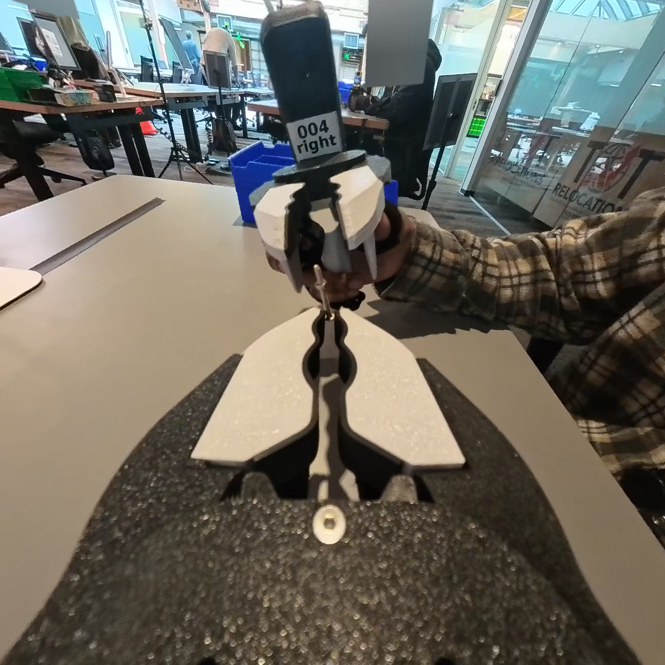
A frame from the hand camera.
What's the depth of the spot at pixel (x=561, y=227) in this frame in m? A rough figure will do. Number only. -> 0.4
Seen from the camera, which is farther off, the spot at pixel (x=562, y=17) or the spot at pixel (x=607, y=124)? -> spot at pixel (x=562, y=17)
When you look at this picture and think about how far things are from the camera, which would you say is nearer, the spot at pixel (x=208, y=50) or the spot at pixel (x=438, y=239)? -> spot at pixel (x=438, y=239)
distance from the spot at pixel (x=561, y=227) to the spot at pixel (x=562, y=17) in m? A rough figure will do. Number only. -> 3.8
The spot at pixel (x=426, y=170) vs the spot at pixel (x=397, y=365), which is nearer the lens? -> spot at pixel (x=397, y=365)
Estimate the true distance between the spot at pixel (x=208, y=50) and the spot at pixel (x=426, y=170). In m, please. A rough figure will do. Number only. -> 2.9
